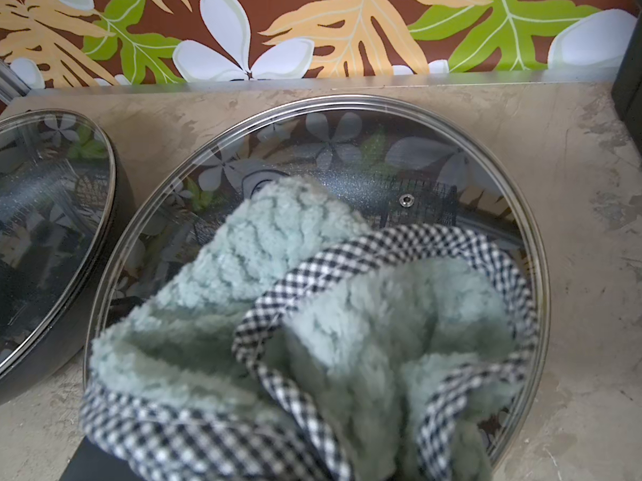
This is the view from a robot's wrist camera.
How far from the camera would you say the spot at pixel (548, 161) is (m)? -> 0.328 m
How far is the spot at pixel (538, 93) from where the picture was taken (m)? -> 0.370 m
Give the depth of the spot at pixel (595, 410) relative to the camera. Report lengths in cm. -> 22.6 cm
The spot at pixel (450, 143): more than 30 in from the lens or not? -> no
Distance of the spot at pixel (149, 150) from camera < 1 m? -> yes
